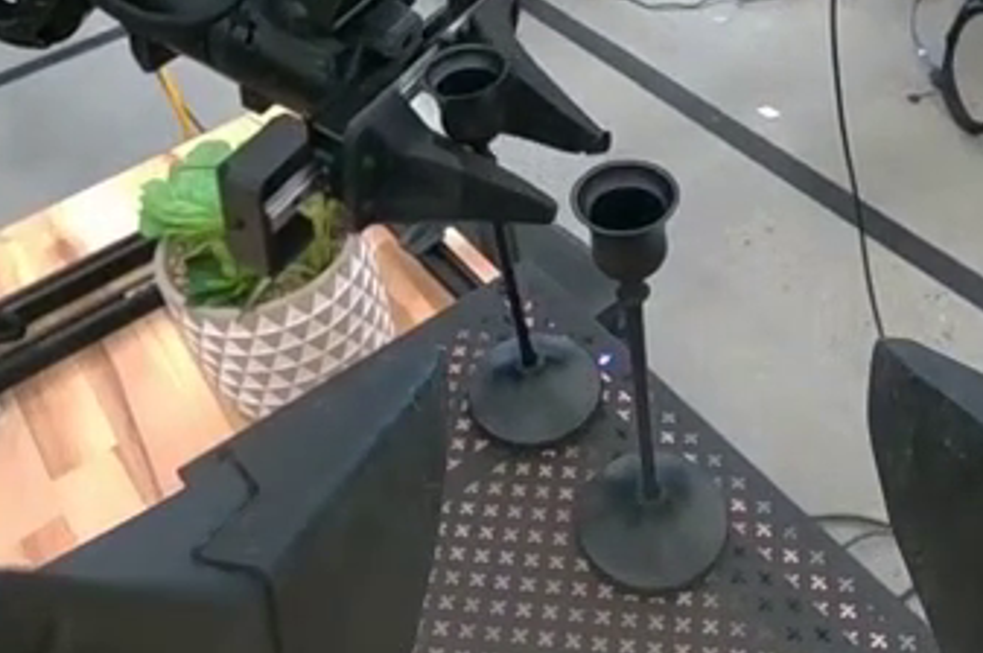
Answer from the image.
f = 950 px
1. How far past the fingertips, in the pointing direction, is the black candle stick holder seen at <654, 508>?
about 25.4 cm
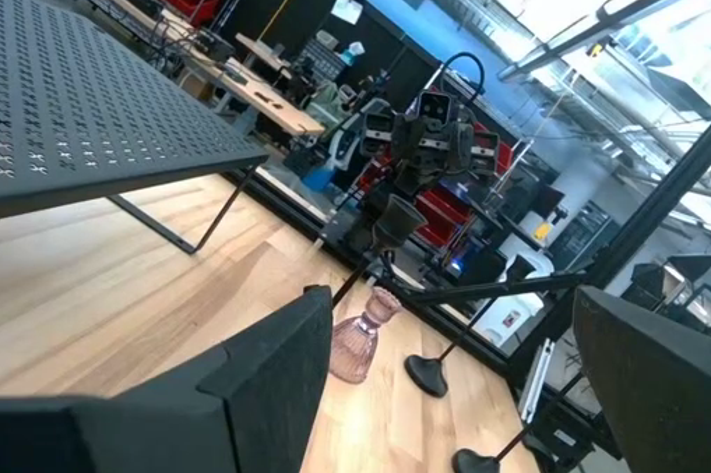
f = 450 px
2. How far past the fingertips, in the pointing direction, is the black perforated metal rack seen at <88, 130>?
about 15.5 cm
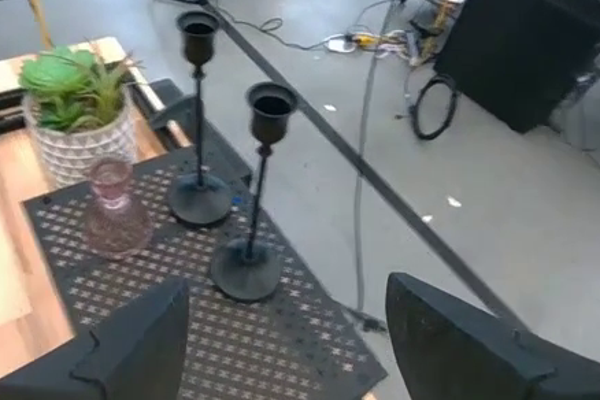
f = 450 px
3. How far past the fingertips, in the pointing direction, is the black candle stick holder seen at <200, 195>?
about 34.2 cm
